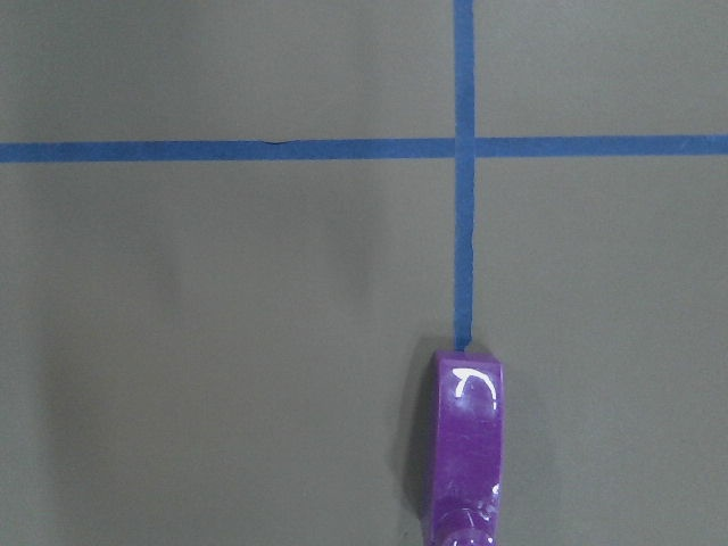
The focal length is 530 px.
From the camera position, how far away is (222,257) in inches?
10.92

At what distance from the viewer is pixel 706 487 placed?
0.281 m

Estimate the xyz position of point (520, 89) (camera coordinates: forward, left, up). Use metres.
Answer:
(0.267, -0.079, 0.094)

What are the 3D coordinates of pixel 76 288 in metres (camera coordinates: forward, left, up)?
(0.280, 0.153, -0.006)

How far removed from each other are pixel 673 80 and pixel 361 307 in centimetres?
19.5

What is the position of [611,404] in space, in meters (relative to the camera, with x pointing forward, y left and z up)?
(0.279, -0.130, -0.068)

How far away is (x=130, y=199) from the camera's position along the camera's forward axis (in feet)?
0.905

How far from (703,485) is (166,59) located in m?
0.359

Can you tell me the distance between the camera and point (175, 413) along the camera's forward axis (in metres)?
0.284

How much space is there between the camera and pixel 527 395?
0.279 metres

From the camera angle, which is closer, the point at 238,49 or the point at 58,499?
the point at 238,49

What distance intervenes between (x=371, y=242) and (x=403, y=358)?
0.208ft

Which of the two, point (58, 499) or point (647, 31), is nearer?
point (647, 31)

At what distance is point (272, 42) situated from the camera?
26.8cm

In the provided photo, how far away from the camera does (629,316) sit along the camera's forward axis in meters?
0.275

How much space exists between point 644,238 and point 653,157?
0.041 meters

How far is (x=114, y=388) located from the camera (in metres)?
0.284

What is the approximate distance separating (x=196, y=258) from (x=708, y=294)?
0.874 ft

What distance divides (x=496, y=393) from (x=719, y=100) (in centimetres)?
18.5

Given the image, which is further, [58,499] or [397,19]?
[58,499]

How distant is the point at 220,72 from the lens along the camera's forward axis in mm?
270
